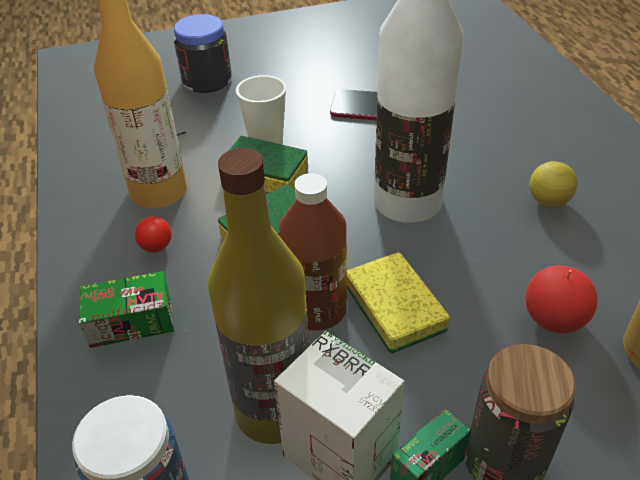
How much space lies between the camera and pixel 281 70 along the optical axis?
112.7 cm

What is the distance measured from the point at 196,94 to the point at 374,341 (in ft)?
1.816

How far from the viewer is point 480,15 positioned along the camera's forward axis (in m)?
1.248

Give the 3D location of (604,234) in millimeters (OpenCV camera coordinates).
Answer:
(344, -7, 828)

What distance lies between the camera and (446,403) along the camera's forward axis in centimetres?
66.5

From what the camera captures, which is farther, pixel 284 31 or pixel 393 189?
pixel 284 31

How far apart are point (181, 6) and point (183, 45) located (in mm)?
2060

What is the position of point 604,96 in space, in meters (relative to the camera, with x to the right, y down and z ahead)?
(0.434, -0.219, 1.045)

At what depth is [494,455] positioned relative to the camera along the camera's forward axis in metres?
0.554

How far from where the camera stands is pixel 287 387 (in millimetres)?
540

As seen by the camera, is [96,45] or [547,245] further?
[96,45]

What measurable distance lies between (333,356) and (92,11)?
108.91 inches

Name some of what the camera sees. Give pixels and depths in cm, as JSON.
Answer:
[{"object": "ball", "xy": [153, 234], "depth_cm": 79.8}, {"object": "jar", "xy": [202, 53], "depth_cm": 103.0}]

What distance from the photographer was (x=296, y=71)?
44.24 inches

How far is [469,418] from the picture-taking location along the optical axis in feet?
2.142

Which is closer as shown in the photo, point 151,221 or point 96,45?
point 151,221

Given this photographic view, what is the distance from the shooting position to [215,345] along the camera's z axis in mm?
724

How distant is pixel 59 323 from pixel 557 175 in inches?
23.71
